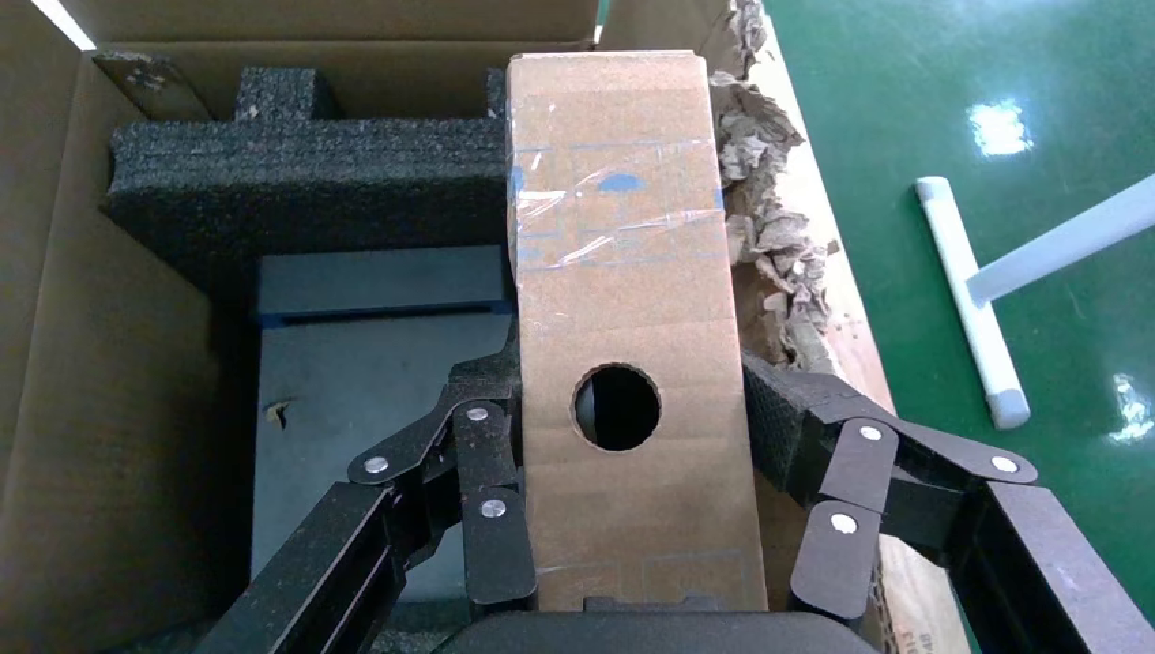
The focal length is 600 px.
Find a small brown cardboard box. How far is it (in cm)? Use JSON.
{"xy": [643, 511], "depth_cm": 12.2}
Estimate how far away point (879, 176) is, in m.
1.026
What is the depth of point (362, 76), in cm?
33.2
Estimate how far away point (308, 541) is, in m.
0.087
